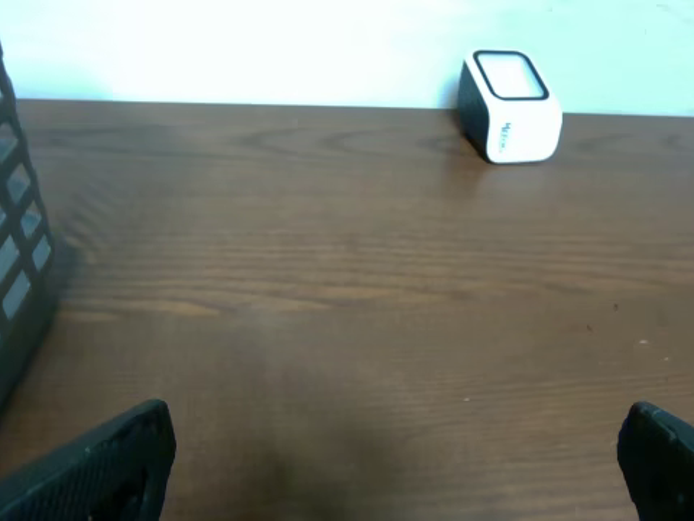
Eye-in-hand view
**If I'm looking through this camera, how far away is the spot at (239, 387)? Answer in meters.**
Approx. 0.279 meters.

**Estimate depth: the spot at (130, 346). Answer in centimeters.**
Approx. 29.9 centimeters.

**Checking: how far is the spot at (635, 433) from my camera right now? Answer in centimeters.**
Approx. 8.4 centimeters.

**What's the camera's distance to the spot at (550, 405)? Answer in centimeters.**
Approx. 27.1 centimeters.

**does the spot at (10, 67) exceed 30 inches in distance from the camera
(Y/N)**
N.

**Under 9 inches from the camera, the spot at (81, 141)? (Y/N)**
N.

